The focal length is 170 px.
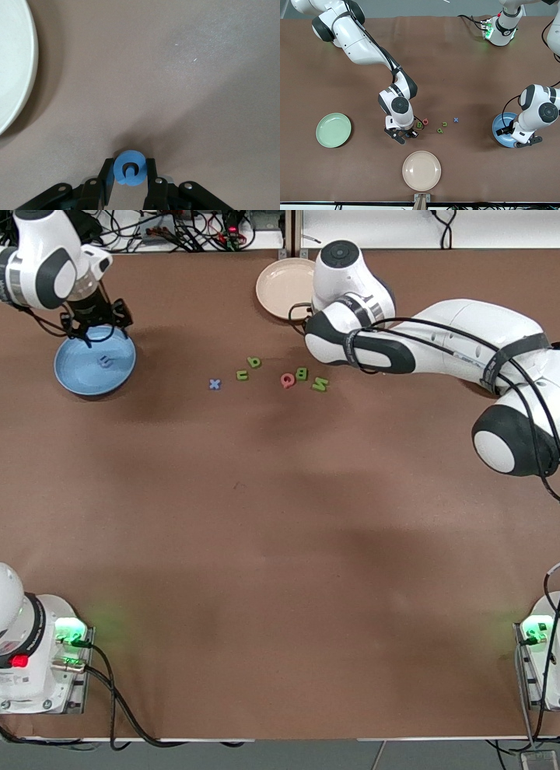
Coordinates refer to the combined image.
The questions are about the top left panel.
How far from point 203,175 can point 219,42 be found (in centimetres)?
12.3

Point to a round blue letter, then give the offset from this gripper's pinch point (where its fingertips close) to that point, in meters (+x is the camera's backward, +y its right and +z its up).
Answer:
[129, 168], offset (0.017, 0.001, 0.006)

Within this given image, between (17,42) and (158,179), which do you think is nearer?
(158,179)

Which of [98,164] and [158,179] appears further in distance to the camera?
[98,164]

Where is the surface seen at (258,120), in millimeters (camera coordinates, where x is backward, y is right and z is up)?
(-152, 106, -13)

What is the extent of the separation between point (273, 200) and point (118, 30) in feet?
0.693

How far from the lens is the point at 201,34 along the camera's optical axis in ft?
0.508

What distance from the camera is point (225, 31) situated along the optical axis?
153 mm

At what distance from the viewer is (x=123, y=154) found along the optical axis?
0.489 feet

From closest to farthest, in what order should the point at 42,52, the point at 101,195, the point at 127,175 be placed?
the point at 101,195 → the point at 127,175 → the point at 42,52

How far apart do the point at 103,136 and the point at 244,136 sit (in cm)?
13.2

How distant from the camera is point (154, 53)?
0.159m

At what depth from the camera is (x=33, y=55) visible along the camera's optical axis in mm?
150

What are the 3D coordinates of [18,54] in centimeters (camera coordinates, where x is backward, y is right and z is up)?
(-16.0, -11.7, 4.9)

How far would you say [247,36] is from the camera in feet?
0.496

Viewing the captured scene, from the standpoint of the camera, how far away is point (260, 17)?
0.150 metres

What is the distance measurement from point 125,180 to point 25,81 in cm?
12.7

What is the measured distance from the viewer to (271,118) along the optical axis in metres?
0.151
